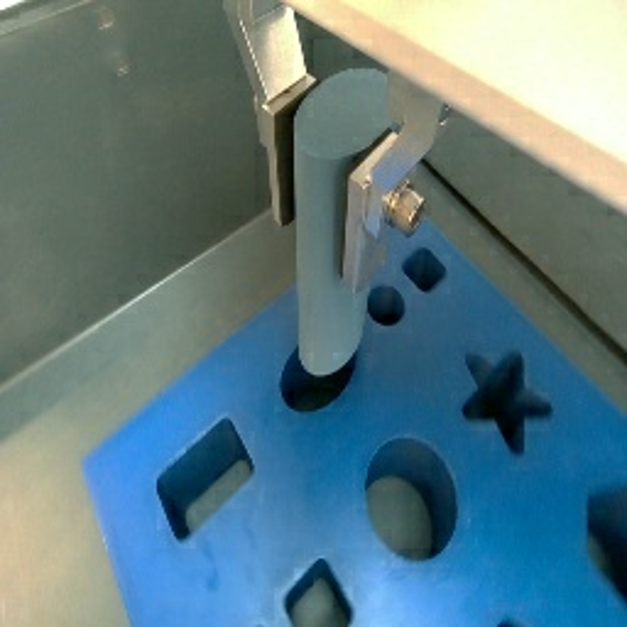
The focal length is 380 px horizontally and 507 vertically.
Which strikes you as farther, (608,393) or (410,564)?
(608,393)

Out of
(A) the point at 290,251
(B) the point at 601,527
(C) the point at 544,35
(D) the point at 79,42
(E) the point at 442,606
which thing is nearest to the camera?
(C) the point at 544,35

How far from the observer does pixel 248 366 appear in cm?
21.2

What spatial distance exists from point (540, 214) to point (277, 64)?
24.7 cm

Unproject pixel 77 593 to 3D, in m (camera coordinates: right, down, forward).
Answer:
(-0.128, 0.117, 0.211)

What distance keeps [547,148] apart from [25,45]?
25.0 cm

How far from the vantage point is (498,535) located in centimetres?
17.1

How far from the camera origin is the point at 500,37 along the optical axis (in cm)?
6.5

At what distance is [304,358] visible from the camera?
0.623 ft

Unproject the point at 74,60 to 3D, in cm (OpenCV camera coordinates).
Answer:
(-13.2, -10.9, 21.6)

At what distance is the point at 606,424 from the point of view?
191mm

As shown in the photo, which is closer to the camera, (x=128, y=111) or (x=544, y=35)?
(x=544, y=35)

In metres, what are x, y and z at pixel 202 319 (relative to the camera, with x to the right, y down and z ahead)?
(-0.078, 0.004, 0.287)

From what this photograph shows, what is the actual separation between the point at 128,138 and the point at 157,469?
16.4 cm

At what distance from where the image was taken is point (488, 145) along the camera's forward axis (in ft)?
1.000

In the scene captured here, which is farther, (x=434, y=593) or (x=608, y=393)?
(x=608, y=393)

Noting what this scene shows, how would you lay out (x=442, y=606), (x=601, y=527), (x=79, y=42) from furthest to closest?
(x=79, y=42) > (x=601, y=527) > (x=442, y=606)

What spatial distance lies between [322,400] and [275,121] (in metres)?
0.153

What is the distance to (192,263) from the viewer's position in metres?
0.312

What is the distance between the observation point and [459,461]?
0.185m

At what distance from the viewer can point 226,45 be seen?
259 millimetres

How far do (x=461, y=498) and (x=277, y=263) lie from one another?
7.40 inches

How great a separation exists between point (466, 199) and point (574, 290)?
0.100 metres
